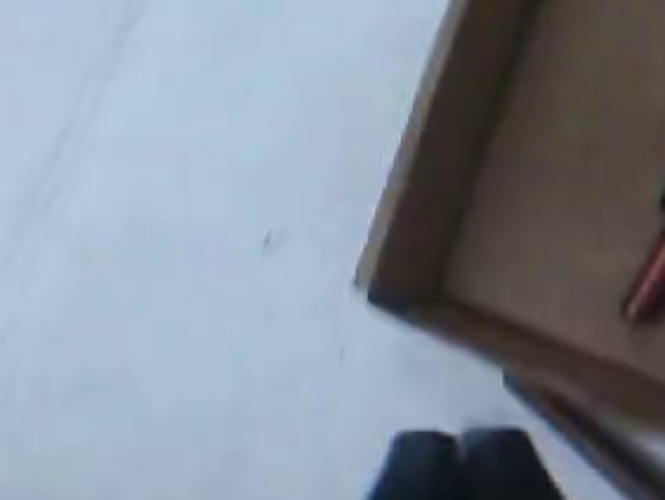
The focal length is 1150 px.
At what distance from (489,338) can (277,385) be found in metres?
0.08

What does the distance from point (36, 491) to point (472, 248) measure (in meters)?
0.16

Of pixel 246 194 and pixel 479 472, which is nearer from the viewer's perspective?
pixel 479 472

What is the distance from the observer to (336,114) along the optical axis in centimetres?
34.7

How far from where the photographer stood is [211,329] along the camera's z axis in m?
0.36

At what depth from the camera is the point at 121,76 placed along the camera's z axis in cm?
37.9

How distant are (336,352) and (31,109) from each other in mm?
134

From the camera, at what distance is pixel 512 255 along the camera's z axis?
32.1cm

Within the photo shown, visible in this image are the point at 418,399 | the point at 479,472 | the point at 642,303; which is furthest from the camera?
the point at 418,399

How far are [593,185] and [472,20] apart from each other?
0.06 meters

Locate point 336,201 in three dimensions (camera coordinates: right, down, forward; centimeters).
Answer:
(0.1, -1.4, 34.6)

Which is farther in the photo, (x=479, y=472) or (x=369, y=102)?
(x=369, y=102)

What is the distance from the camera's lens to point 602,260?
0.31 metres

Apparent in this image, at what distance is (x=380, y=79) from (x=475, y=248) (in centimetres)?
5.9

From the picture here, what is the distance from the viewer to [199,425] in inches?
14.23

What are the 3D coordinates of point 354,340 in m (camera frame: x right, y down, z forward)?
(0.007, 0.027, 0.342)

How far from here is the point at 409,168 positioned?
30.0 centimetres

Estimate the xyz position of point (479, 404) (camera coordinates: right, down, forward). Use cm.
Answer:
(4.2, 4.4, 32.6)

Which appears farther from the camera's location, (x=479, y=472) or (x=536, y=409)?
(x=536, y=409)

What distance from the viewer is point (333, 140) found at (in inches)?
13.66

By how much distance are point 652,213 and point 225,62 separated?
14.1 centimetres

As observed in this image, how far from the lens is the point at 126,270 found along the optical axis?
0.37 m

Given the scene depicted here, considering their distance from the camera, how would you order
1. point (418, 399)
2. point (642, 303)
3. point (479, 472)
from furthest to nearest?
point (418, 399) → point (642, 303) → point (479, 472)
